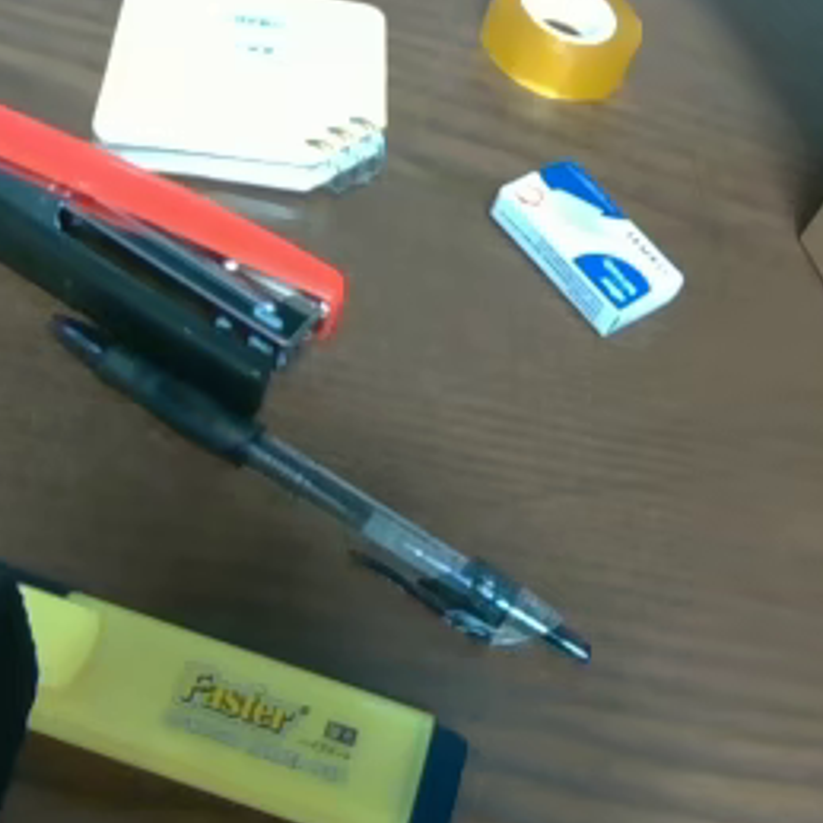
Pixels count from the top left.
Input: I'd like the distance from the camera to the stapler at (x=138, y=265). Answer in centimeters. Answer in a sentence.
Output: The range from the camera to the stapler at (x=138, y=265) is 24.3 centimeters.
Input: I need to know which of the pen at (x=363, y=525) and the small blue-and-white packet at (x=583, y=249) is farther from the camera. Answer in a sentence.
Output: When the pen at (x=363, y=525) and the small blue-and-white packet at (x=583, y=249) are compared by camera distance, the farther is the small blue-and-white packet.
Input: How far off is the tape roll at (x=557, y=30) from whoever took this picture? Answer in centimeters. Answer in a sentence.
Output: The tape roll at (x=557, y=30) lies at roughly 36.2 centimeters from the camera.
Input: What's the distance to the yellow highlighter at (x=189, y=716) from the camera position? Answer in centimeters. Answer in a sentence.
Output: From the lens, the yellow highlighter at (x=189, y=716) is about 18.9 centimeters away.
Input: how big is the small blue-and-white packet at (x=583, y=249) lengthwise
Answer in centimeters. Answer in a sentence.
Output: End to end, the small blue-and-white packet at (x=583, y=249) spans about 5.5 centimeters.
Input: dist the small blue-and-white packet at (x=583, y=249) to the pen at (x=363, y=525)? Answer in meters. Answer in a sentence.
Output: Taking depth into account, the small blue-and-white packet at (x=583, y=249) and the pen at (x=363, y=525) are 0.105 meters apart.
